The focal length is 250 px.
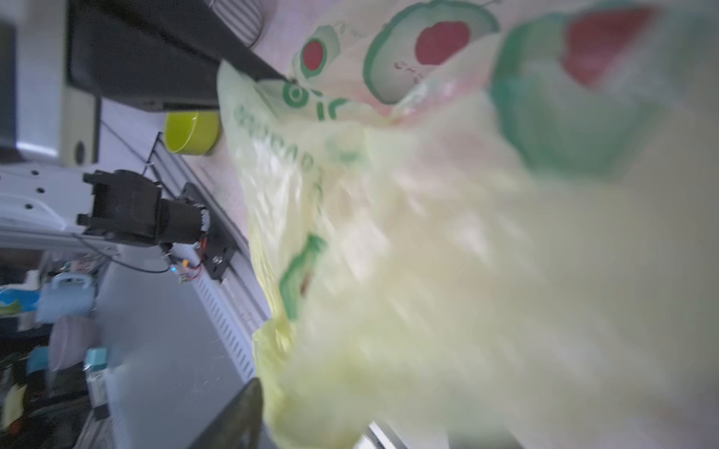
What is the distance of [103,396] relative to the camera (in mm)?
533

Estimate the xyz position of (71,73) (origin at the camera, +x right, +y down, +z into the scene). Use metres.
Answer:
(-0.084, -0.045, 0.075)

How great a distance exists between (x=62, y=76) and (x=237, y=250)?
0.328m

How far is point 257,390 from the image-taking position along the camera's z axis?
8.6cm

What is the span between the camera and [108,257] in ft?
1.898

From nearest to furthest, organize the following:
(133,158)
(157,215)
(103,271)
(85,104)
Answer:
(85,104) → (157,215) → (133,158) → (103,271)

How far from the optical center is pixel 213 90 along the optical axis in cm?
9.6

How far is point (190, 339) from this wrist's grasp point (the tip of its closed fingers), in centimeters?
43.6

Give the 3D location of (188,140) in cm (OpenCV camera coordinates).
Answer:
(-26.7, -14.5, 40.3)

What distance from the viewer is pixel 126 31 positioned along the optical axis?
78 millimetres

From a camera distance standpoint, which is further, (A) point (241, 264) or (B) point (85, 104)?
(A) point (241, 264)

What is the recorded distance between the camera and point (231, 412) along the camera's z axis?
0.242 ft

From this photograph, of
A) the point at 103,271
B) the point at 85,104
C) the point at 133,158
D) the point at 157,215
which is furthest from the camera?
the point at 103,271

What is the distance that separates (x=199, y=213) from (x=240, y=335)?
192mm

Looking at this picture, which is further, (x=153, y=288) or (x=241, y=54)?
(x=153, y=288)

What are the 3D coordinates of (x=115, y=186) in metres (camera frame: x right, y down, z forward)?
(-0.294, -0.058, 0.308)

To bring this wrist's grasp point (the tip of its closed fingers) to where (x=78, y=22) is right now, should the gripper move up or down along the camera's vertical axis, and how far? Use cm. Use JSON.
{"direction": "up", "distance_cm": 10.9}

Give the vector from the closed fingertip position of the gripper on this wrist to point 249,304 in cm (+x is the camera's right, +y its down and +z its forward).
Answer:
(-14.9, 3.9, 25.9)

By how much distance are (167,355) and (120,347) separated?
0.197 meters

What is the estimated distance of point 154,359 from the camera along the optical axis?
0.466m

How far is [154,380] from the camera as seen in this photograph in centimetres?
45.5

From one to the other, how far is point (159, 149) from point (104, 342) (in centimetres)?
44.1

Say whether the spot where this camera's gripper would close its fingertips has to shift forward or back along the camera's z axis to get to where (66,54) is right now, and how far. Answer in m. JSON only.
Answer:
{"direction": "back", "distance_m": 0.022}

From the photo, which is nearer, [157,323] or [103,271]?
[157,323]

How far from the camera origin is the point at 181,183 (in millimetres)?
471

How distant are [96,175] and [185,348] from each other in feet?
0.892

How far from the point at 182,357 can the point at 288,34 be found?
511mm
